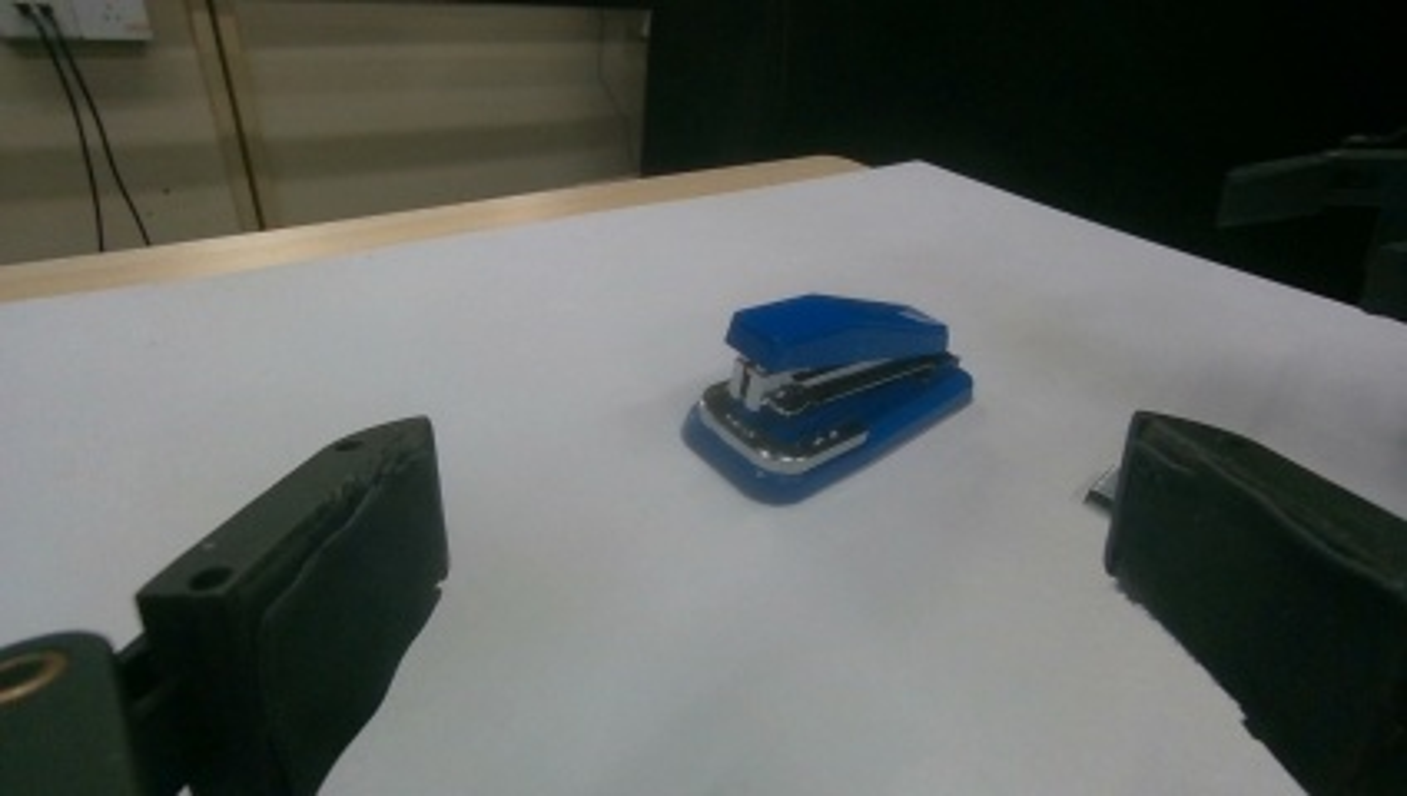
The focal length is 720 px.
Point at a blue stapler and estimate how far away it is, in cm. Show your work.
Pixel: (847, 379)
Opposite edges: (771, 301), (858, 465)
Span in pixels = sqrt((858 - 771)^2 + (465 - 301)^2) = 186 px
Real span: about 6.9 cm
Depth = focal length * real span / span in pixels = 720 * 6.9 / 186 = 26.7 cm
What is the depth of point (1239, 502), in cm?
7.1
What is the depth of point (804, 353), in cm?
24.3
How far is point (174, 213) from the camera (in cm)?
123.1
